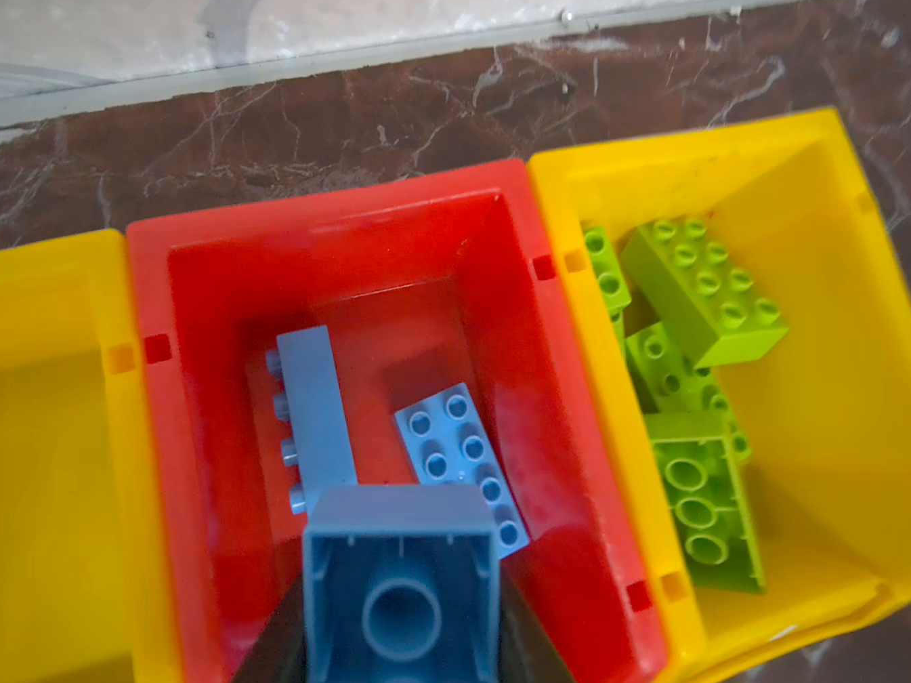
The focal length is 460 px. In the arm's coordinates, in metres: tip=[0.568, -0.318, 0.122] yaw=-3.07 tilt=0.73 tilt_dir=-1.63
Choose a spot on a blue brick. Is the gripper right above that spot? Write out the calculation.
Blue brick: at (401, 639)
Where the gripper would land: (401, 588)
Error right in the picture ≈ -0.002 m
Error up in the picture ≈ -0.002 m
Picture right, in the arm's axes = (cos(yaw), sin(yaw)) = (cos(-3.07), sin(-3.07)) = (-0.997, -0.072)
Picture up, in the arm's axes = (-sin(yaw), cos(yaw)) = (0.072, -0.997)
Move = error right × picture right + error up × picture up = -0.002 × (-0.997, -0.072) + (-0.002) × (0.072, -0.997) = (0.002, 0.002) m
Target = tip + move = (0.568, -0.318) + (0.002, 0.002) = (0.570, -0.316) m
Length of the move = √(0.002² + 0.002²) = 0.003 m
Lined up (within 0.02 m)? 0.003 < 0.02, so yes
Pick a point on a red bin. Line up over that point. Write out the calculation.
Red bin: at (318, 209)
Where the gripper would land: (401, 588)
Error right in the picture ≈ -0.022 m
Error up in the picture ≈ 0.091 m
Picture right, in the arm's axes = (cos(yaw), sin(yaw)) = (cos(-3.07), sin(-3.07)) = (-0.997, -0.072)
Picture up, in the arm's axes = (-sin(yaw), cos(yaw)) = (0.072, -0.997)
Move = error right × picture right + error up × picture up = -0.022 × (-0.997, -0.072) + 0.091 × (0.072, -0.997) = (0.028, -0.089) m
Target = tip + move = (0.568, -0.318) + (0.028, -0.089) = (0.596, -0.407) m
Length of the move = √(0.028² + (-0.089)²) = 0.093 m
Lined up already (within 0.02 m)? 0.093 ≥ 0.02, so no
